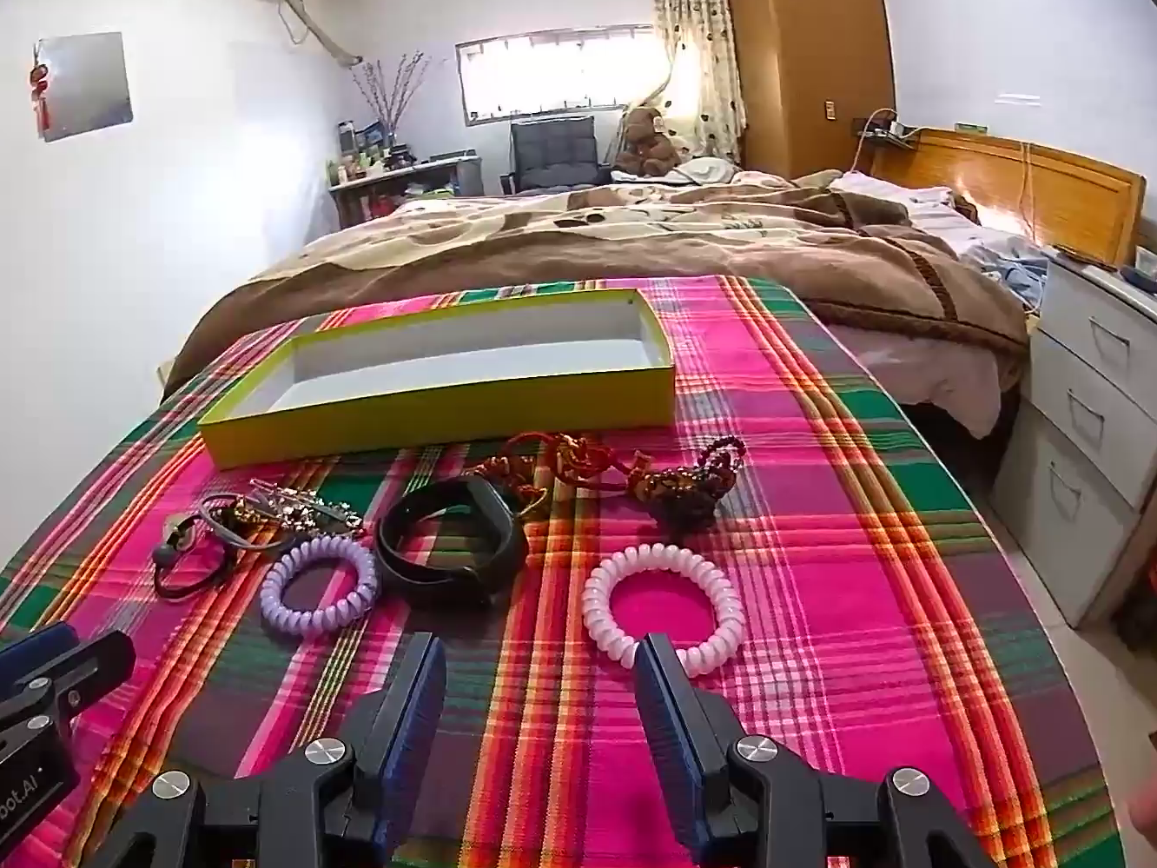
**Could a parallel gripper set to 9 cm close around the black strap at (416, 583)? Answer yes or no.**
Yes.

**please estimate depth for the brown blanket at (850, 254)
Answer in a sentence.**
The camera sees the brown blanket at a depth of 79.8 cm.

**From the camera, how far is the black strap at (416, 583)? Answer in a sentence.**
The camera sees the black strap at (416, 583) at a depth of 17.9 cm.

